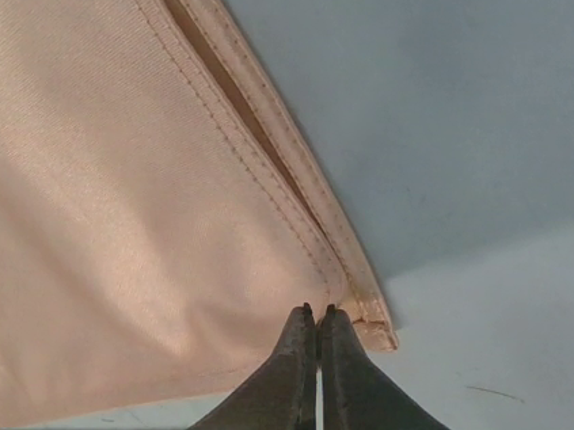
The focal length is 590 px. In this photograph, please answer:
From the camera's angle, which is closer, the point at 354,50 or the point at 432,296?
the point at 354,50

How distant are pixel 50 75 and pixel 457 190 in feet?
0.32

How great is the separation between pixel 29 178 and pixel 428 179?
0.11m

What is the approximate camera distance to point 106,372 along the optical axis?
0.22 m

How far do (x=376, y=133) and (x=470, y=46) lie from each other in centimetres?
2.6

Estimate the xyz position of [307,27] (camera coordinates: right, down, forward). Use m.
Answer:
(0.004, -0.037, 0.117)

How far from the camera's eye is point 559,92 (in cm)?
10.6

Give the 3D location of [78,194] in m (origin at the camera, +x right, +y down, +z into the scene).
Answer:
(-0.057, -0.005, 0.166)

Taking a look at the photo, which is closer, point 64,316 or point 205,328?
point 205,328

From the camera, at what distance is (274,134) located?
13.2cm

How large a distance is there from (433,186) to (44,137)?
0.10 m

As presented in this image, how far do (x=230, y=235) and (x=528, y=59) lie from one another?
83 millimetres

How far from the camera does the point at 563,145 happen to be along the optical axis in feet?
0.36

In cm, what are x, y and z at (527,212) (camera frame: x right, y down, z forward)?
(5.1, -0.1, 12.2)

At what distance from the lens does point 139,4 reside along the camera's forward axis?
0.410 ft

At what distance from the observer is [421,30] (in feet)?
0.36

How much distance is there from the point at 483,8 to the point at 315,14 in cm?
3.1

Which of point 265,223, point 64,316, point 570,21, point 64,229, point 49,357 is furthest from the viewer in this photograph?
point 49,357

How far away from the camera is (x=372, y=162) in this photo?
0.13 meters

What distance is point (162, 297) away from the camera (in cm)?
17.9

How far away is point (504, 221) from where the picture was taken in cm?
12.5

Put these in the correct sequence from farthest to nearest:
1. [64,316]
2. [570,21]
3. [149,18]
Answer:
[64,316], [149,18], [570,21]
